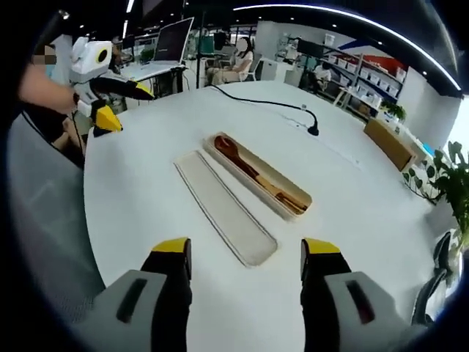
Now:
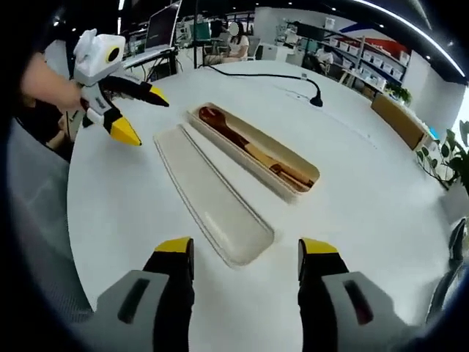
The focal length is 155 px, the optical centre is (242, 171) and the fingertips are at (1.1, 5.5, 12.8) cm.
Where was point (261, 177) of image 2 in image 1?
[268, 201]
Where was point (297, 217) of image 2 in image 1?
[295, 234]
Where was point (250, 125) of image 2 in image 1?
[259, 158]
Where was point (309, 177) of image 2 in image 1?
[304, 202]
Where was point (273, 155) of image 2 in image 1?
[278, 185]
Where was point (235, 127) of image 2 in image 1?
[247, 159]
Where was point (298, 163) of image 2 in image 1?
[296, 192]
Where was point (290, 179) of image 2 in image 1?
[290, 204]
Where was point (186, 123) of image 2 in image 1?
[203, 150]
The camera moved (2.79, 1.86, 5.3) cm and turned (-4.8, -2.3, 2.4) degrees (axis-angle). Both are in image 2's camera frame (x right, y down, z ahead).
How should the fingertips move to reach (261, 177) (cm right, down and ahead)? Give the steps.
Same point in image 1: (268, 201)
Lens distortion: small
With the camera's turn undone = (268, 201) rotated by (4.8, 2.3, -2.4) degrees = (275, 187)
Parallax in x = 275 - 261 = 14 px
Pixels from centre = 275 - 242 = 33 px
Depth = (focal length × move right - pixels from centre × move ahead) / parallax = (155 × 2.79 - 33 × 5.3) / 14 = (432.45 - 174.9) / 14 = 257.55 / 14 = 18.4 cm
Right of the camera = (x - centre x) × depth / focal length = (261 - 242) × 18.4 / 155 = 2.3 cm
Down from the camera = (y - centre y) × depth / focal length = (177 - 171) × 18.4 / 155 = 0.7 cm
From the fingertips = (right, down, depth) - fingertips = (2.3, 0.7, 18.4) - (1.1, 5.5, 12.8) = (1.2, -4.8, 5.6) cm
If I closed now, would that point be between the fingertips? no
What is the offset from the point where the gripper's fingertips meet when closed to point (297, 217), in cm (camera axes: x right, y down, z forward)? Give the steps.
Same point in image 1: (295, 234)
Lens distortion: small
With the camera's turn undone = (295, 234) rotated by (4.8, 2.3, -2.4) degrees = (303, 218)
Parallax in x = 303 - 297 = 6 px, too small to triangulate
Depth by eye ≈ 15.8 cm
Right of the camera ≈ 6.1 cm
Down from the camera ≈ 5.1 cm
From the fingertips = (right, down, depth) - fingertips = (6.1, 5.1, 15.8) - (1.1, 5.5, 12.8) = (5.0, -0.4, 3.0) cm
If I closed now, would that point be between the fingertips? no
